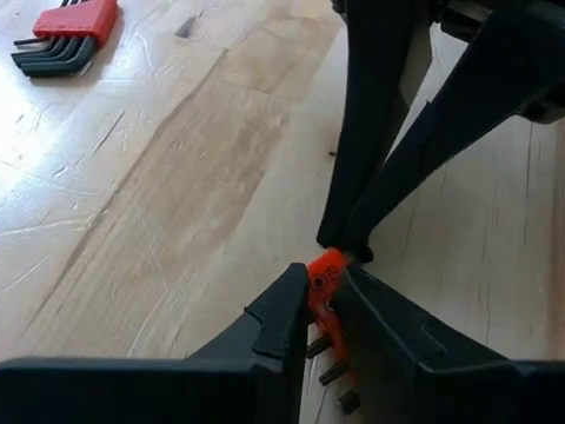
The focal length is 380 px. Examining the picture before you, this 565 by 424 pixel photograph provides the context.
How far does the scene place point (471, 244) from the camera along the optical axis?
0.12m

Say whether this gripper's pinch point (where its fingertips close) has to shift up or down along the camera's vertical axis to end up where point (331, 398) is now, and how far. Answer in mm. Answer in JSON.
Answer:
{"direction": "down", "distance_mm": 29}

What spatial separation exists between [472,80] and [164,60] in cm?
12.2

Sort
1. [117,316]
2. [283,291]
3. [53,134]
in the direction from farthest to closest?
1. [53,134]
2. [117,316]
3. [283,291]

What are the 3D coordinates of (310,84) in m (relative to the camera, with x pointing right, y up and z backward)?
(0.011, 0.051, -0.154)

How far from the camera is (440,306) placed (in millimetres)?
112

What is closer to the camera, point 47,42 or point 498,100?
point 498,100

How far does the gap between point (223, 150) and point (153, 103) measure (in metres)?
0.04

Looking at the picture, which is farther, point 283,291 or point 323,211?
point 323,211

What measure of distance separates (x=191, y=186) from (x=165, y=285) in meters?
0.04

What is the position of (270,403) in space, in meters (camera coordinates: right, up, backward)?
(-0.001, -0.022, -0.044)

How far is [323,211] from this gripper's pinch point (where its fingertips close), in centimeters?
2.7

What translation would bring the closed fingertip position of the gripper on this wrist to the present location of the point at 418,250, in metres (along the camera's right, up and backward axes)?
(0.032, 0.008, -0.012)

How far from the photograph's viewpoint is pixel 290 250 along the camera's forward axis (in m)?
0.12

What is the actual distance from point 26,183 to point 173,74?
6.8cm

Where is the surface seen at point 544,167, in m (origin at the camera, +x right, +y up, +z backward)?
(0.094, 0.016, -0.135)

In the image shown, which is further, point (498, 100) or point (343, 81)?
point (343, 81)

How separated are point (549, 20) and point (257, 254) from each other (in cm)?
9.2

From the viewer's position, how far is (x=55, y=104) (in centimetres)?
14.8

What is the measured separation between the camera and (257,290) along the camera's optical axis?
11.4cm

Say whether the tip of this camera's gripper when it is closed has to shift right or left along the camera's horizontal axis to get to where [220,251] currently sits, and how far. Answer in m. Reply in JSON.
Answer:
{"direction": "left", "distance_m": 0.031}

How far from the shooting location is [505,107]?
0.09 metres

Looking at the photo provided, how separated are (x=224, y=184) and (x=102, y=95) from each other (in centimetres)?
6.5

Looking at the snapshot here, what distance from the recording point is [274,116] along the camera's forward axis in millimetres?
146

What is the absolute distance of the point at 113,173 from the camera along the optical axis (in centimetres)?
13.2

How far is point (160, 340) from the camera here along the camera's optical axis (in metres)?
0.11

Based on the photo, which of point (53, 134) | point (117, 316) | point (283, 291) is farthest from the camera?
point (53, 134)
